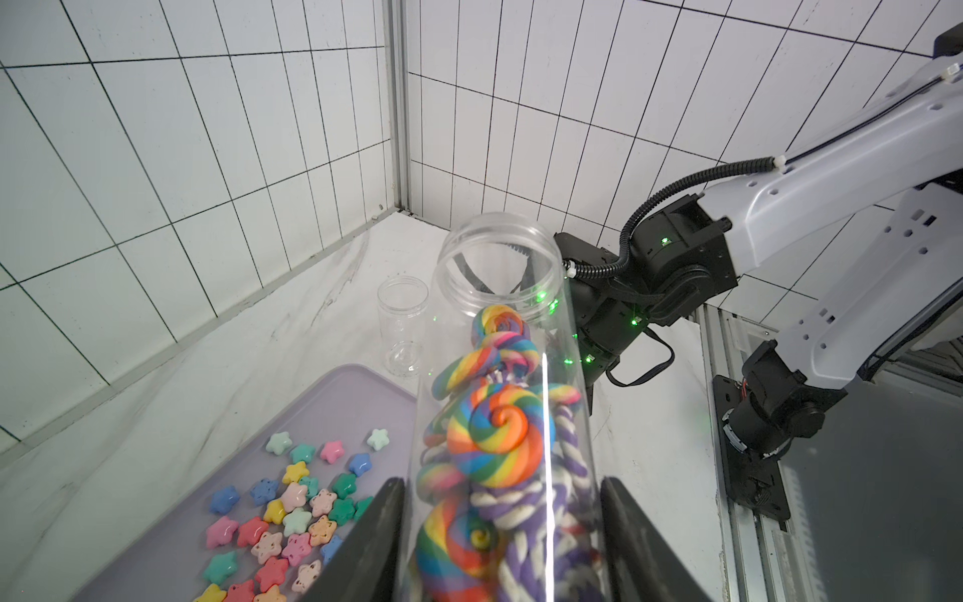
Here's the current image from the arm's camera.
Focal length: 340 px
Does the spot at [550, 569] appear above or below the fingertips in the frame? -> Below.
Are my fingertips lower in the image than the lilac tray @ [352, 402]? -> Yes.
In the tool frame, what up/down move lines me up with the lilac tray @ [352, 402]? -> Down: 20.8 cm.
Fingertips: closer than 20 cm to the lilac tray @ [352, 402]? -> No.
